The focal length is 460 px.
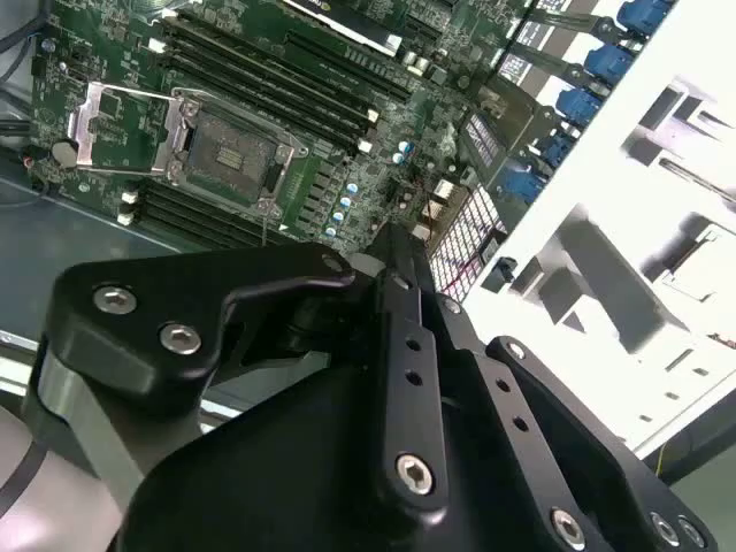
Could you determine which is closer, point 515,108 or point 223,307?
point 223,307

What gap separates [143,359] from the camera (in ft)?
0.21

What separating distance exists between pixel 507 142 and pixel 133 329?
20.9 centimetres

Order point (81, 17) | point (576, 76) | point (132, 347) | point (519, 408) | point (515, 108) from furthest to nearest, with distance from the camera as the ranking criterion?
point (81, 17), point (515, 108), point (576, 76), point (519, 408), point (132, 347)

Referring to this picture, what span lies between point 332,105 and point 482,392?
10.75 inches

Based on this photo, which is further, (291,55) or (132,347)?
(291,55)

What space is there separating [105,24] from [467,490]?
1.167 ft

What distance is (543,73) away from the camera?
304mm

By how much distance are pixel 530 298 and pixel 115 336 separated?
1.311 feet

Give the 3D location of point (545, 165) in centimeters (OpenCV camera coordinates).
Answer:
(8.6, -5.2, 21.7)

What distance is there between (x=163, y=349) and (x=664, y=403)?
563 millimetres

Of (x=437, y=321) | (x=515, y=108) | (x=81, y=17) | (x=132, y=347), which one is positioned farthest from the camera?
(x=81, y=17)

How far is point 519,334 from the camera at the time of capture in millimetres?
442

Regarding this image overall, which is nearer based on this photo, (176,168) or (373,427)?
(373,427)

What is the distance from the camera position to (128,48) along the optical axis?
12.01 inches

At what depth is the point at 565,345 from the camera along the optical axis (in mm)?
449

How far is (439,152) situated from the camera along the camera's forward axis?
0.34 metres

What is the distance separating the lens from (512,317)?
433mm

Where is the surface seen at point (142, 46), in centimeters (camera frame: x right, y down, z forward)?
(-15.1, -15.3, 30.4)

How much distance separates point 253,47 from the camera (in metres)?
0.30

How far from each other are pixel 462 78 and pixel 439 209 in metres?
0.09

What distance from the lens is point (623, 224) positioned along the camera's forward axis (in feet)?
1.22

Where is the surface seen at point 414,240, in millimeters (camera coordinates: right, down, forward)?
(17, -12, 160)
